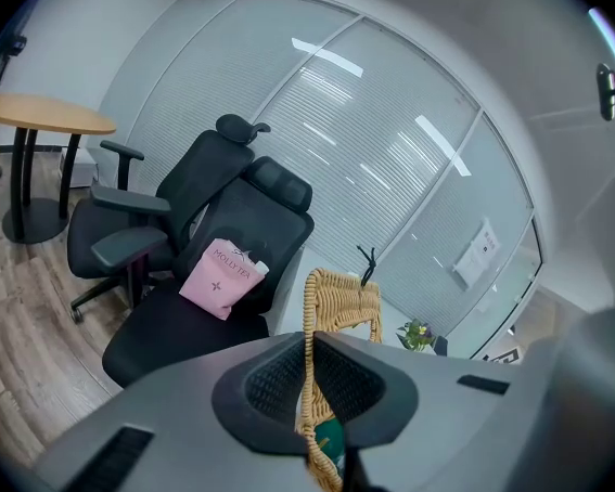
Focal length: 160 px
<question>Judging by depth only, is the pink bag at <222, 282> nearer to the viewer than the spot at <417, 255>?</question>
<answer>Yes</answer>
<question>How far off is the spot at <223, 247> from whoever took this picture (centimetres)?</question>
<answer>Close to 54.6 centimetres.</answer>
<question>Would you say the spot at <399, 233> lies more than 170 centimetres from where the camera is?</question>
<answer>No</answer>
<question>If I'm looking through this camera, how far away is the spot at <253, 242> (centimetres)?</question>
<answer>Approximately 71.6 centimetres.</answer>
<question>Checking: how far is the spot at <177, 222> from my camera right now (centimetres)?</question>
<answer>Approximately 60.3 centimetres.</answer>
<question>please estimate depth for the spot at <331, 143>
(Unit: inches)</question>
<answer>Depth: 32.2 inches.</answer>
